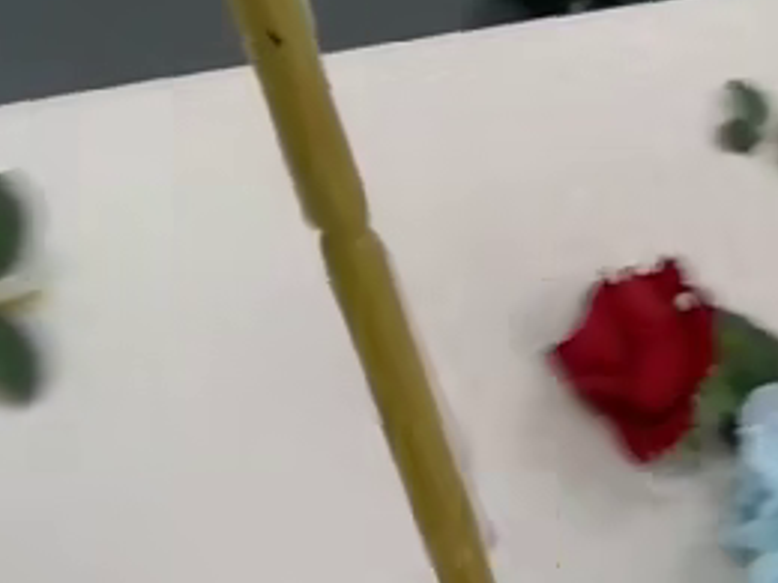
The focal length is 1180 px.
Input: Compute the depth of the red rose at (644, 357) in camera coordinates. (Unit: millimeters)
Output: 524mm
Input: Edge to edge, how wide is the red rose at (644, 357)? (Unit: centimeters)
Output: 7.3cm
